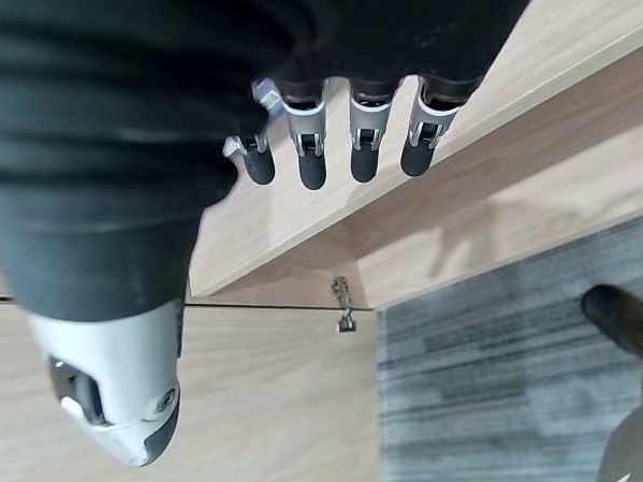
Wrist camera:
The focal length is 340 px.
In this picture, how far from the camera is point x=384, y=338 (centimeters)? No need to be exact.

72cm, roughly.

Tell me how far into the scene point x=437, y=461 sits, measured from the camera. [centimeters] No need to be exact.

Looks like 63cm.

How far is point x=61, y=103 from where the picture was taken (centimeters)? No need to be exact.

Somewhere near 4cm.

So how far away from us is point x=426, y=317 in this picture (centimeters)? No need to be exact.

Its depth is about 68cm.

